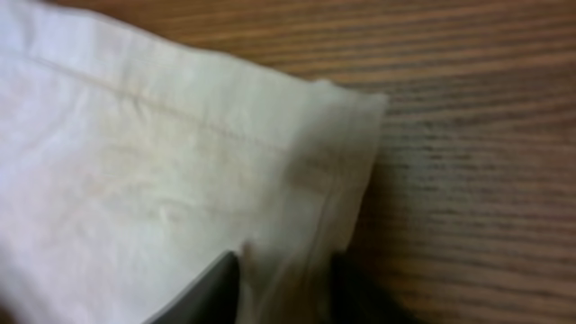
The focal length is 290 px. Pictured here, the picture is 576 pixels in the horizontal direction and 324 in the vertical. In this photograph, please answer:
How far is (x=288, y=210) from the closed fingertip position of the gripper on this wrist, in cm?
2.1

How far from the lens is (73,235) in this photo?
12.9 cm

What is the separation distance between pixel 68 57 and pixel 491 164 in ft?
0.609

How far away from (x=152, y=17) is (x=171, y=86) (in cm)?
3.7

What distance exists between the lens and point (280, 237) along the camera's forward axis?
0.106m

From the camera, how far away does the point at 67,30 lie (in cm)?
14.3

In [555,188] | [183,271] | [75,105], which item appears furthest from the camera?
[75,105]

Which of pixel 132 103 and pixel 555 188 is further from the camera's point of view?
pixel 132 103

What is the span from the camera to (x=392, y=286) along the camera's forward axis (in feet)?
0.316

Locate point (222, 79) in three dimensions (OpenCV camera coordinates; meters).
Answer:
(-0.026, -0.033, 0.120)

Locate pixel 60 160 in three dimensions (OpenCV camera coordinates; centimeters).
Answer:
(-10.5, 0.0, 13.5)

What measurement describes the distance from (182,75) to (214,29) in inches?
0.95

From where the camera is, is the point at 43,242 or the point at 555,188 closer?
the point at 555,188

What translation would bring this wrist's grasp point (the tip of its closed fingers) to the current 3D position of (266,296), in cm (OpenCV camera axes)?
(-0.6, 1.3, 0.8)

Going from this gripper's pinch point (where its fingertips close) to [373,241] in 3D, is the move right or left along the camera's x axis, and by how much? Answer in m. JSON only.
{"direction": "right", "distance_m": 0.030}

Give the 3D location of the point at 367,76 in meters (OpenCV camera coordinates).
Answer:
(0.030, -0.031, 0.107)

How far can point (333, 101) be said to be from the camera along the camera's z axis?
109 millimetres

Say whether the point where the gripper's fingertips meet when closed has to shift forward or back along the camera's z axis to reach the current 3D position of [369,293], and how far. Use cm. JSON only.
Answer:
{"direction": "back", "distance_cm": 3.0}

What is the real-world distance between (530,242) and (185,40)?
0.148 meters

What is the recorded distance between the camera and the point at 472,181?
0.311ft

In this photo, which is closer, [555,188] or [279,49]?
[555,188]

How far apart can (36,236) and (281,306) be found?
0.119 m

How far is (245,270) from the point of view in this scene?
10.7 cm

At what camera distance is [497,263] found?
3.55 inches

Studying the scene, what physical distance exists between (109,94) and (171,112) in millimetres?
35

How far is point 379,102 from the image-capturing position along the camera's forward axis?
0.344ft

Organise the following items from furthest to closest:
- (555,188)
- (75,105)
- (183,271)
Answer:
(75,105), (183,271), (555,188)
